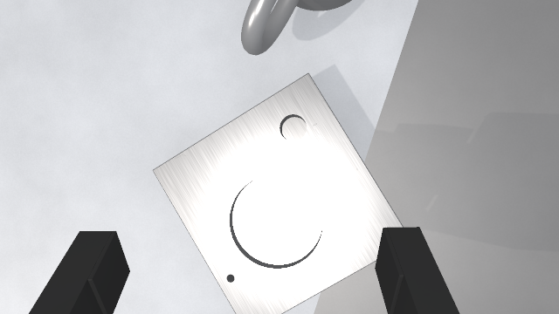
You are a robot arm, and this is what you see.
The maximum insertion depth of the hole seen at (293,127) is 13 millimetres.
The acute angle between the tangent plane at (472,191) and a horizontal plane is 0°.
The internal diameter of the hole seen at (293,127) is 14 millimetres.
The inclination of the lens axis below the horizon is 84°.
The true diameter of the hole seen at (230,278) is 4 millimetres.
